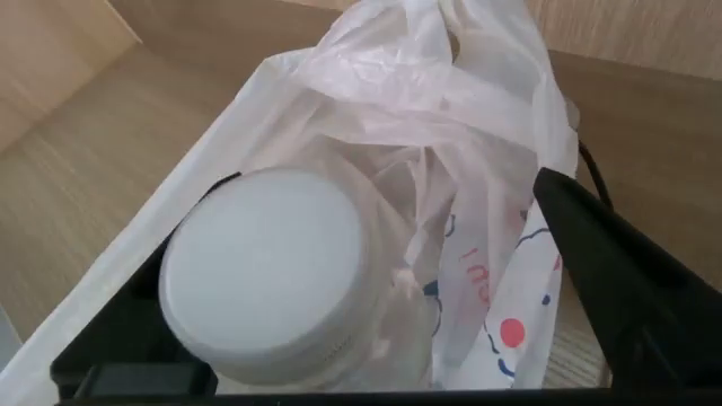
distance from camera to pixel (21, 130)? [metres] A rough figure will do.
0.48
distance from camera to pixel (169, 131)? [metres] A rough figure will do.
0.40
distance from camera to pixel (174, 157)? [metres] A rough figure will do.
0.38
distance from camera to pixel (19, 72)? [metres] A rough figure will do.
0.46
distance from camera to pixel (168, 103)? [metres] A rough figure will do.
0.44
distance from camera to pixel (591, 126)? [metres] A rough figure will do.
0.28
